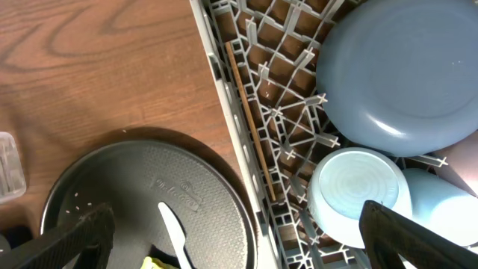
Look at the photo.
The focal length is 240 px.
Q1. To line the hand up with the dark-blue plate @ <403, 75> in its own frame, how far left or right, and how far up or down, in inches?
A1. Right 6.9 inches, up 0.9 inches

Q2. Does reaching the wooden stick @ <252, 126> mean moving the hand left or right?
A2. Right

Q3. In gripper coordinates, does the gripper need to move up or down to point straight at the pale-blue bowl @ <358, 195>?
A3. Down

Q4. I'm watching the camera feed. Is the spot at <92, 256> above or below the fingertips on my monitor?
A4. Below

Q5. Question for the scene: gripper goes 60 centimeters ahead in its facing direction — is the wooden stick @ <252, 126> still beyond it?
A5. No

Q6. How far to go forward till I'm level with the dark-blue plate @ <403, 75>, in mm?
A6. Approximately 184 millimeters

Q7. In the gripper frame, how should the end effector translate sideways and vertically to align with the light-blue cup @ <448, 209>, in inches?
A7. Right 8.9 inches, down 4.3 inches

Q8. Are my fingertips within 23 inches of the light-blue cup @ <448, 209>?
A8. Yes

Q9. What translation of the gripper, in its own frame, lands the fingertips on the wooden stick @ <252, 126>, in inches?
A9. Right 0.8 inches, down 2.6 inches, forward 10.0 inches

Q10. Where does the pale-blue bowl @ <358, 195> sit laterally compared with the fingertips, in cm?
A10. Right 13.5 centimeters

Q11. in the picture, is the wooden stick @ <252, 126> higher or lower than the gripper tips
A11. Higher

